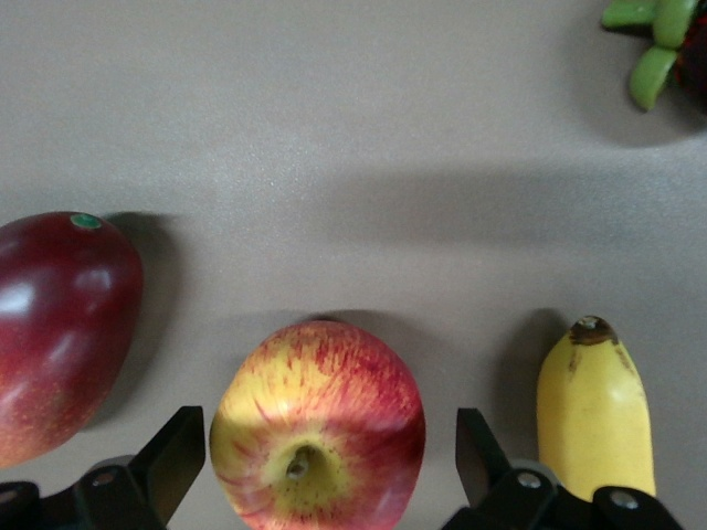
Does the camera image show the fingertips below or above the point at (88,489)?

above

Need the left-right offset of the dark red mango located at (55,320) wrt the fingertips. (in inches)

left: 3.7 inches

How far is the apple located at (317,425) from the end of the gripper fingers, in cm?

4.1 centimeters

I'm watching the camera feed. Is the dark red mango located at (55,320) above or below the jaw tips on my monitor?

above

